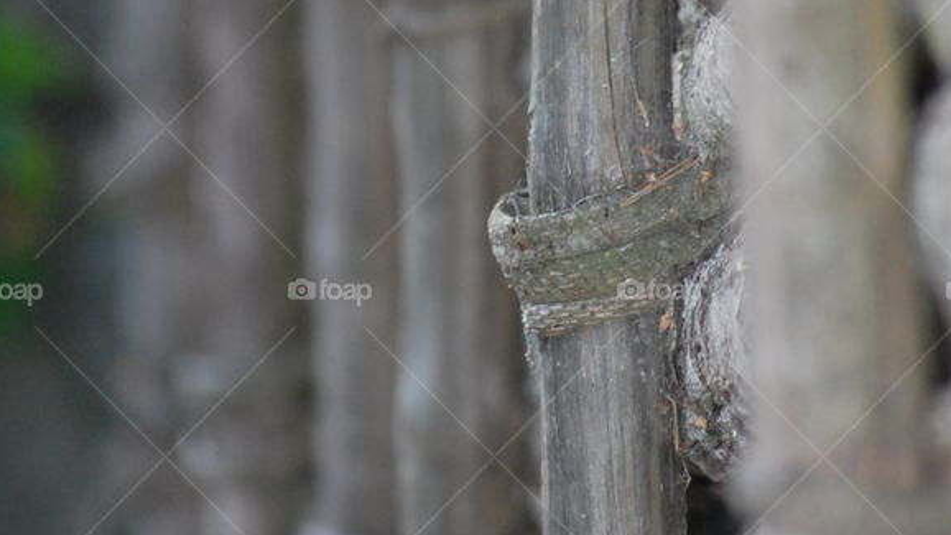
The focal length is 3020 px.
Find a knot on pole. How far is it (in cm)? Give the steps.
Pixel: (607, 247)
Edge pixels: (509, 283), (726, 206)
Apparent span = sqrt((726 - 509)^2 + (283 - 206)^2) = 230 px
True span ≈ 8.0 cm
Depth = focal length * true span / apparent span = 3020 * 8.0 / 230 = 105.0 cm
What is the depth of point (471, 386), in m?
1.325
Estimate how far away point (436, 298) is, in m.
1.336
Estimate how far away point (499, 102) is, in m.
1.336
